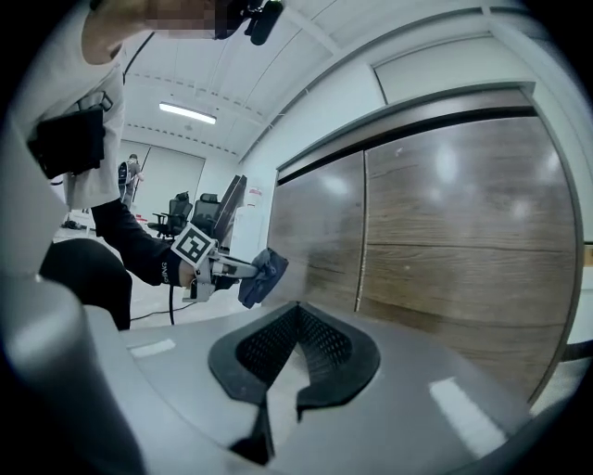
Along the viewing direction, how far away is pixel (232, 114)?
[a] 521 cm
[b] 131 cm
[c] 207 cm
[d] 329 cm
c
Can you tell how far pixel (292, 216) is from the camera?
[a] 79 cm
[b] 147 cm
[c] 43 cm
c
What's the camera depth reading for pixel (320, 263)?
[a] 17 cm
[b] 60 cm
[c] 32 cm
c
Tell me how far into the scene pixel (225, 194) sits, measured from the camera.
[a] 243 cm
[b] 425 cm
a
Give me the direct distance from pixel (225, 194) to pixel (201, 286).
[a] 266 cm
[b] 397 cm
a
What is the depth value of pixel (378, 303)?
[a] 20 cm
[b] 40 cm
a
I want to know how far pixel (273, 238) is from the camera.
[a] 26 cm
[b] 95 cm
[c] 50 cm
c
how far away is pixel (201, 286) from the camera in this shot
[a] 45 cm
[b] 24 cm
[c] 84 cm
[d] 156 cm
b
